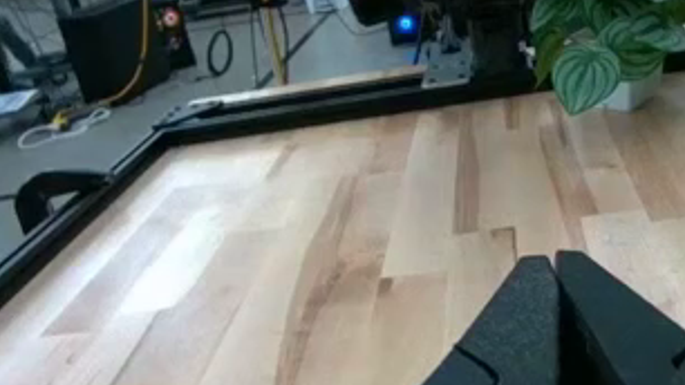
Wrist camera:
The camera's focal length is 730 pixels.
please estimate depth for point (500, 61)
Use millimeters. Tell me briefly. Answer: Maybe 724mm.
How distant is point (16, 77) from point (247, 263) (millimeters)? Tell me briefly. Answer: Straight line: 4690mm.
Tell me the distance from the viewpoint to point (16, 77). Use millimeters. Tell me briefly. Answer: Around 4772mm.
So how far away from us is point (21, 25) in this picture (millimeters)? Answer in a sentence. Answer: It's roughly 5070mm from the lens.
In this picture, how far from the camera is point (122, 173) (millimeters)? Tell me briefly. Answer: About 736mm from the camera.
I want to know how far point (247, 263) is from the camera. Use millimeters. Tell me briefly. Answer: Around 534mm.
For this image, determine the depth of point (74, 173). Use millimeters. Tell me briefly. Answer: Around 702mm.
